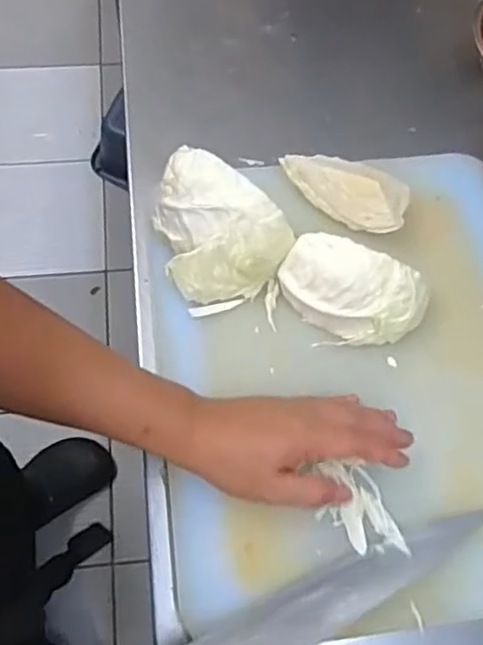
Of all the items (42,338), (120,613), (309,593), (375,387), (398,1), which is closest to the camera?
(42,338)

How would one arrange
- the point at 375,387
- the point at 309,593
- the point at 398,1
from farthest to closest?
1. the point at 398,1
2. the point at 375,387
3. the point at 309,593

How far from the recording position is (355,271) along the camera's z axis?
1.750 ft

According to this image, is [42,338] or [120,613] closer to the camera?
[42,338]

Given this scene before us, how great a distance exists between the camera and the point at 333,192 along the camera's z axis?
587mm

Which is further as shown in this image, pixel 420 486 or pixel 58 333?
pixel 420 486

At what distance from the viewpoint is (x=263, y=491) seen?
47.7 centimetres

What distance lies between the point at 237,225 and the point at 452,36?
40.4cm

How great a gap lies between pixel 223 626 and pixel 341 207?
350 millimetres

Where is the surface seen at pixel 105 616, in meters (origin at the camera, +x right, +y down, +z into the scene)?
(-0.256, 0.539, 1.298)

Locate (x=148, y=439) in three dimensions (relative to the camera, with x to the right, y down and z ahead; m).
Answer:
(-0.066, 0.080, 0.468)

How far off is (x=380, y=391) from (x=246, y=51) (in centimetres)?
41.4

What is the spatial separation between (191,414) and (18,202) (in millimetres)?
1332

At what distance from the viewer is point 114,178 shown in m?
1.309

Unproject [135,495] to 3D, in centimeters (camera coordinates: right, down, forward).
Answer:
(-21.9, 34.8, 139.7)

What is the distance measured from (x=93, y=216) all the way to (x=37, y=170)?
0.185 m

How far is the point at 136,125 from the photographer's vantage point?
0.689 meters

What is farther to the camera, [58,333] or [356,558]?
[356,558]

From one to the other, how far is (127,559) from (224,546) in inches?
34.51

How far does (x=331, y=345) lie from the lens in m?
0.574

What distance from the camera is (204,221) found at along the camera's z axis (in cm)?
54.6

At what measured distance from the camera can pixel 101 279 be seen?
155.6 centimetres

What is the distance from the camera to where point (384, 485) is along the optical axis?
54.9 centimetres
